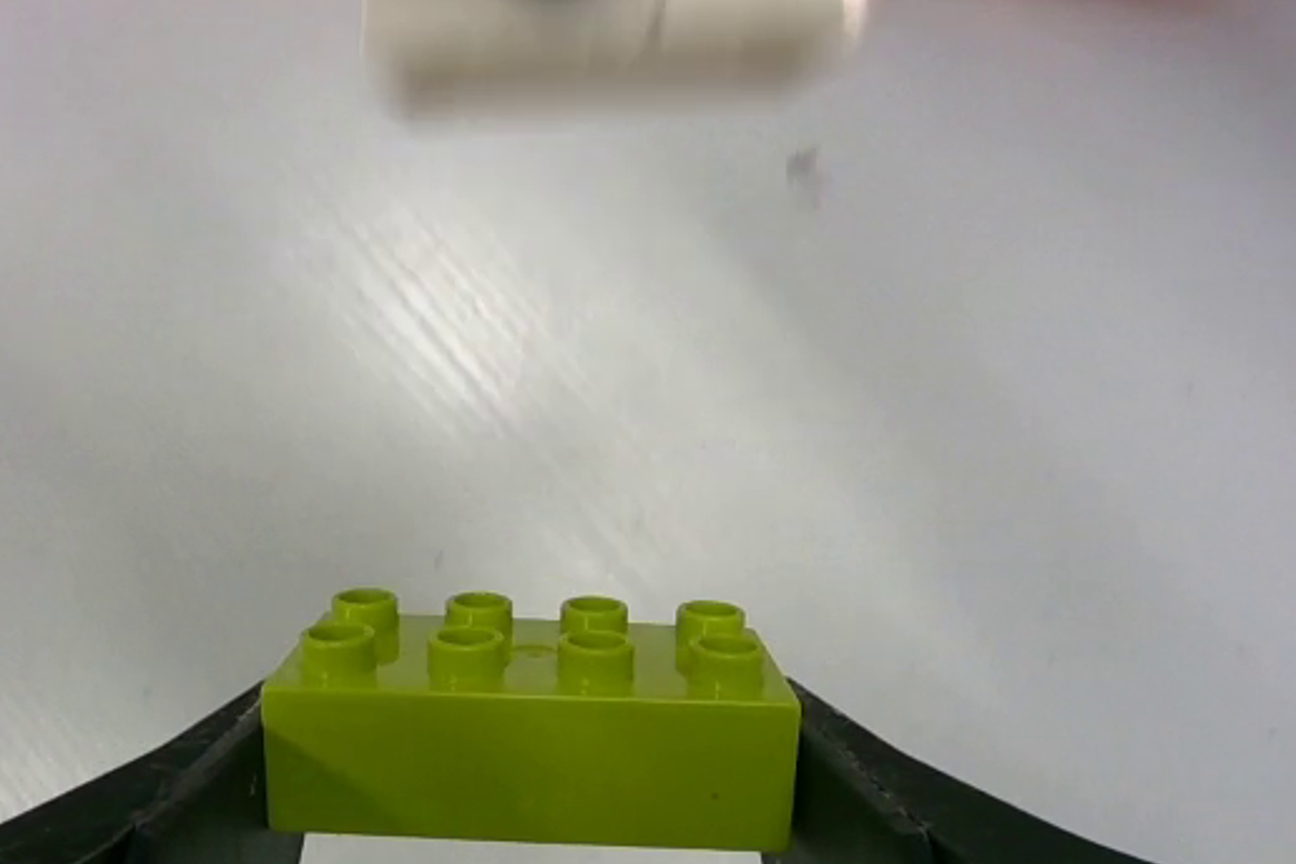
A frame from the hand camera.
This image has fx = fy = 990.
Before I go further, how long is the lime green lego located at (588, 724)? -> 64 mm.
What's the range from the camera to the lime green lego located at (588, 724)? -> 114 mm.
